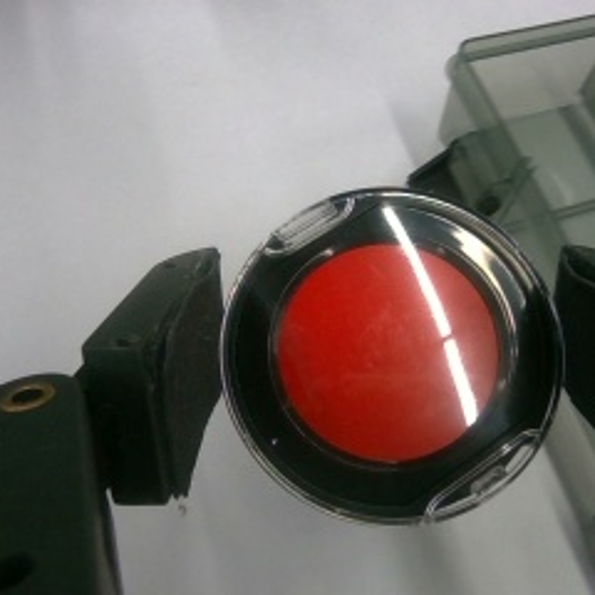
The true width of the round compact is 5.3 centimetres.
